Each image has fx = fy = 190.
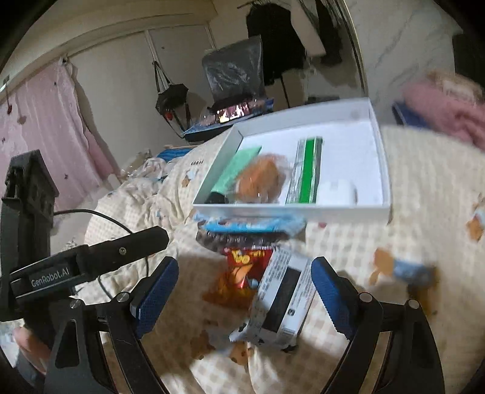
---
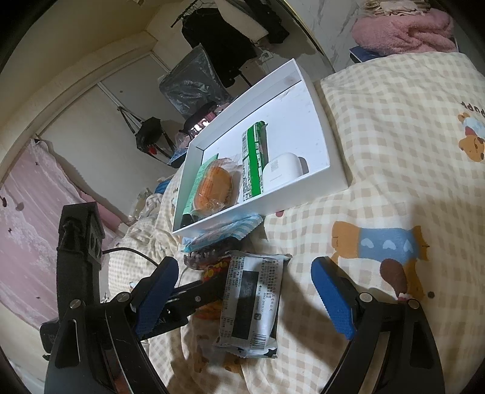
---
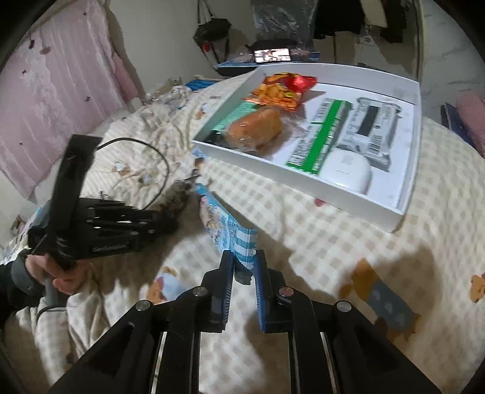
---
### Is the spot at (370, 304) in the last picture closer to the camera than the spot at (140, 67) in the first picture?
Yep.

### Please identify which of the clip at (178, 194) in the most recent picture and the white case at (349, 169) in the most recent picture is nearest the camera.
The white case.

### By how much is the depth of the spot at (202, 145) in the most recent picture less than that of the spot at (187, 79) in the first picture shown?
118.9 cm.

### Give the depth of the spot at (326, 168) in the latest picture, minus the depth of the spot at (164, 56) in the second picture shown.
-129.2 cm.

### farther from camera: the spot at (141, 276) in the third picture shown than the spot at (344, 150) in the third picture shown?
Yep.

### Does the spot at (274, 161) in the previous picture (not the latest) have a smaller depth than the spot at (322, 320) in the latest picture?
Nope.

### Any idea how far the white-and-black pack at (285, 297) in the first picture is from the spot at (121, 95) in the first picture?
165.1 cm.

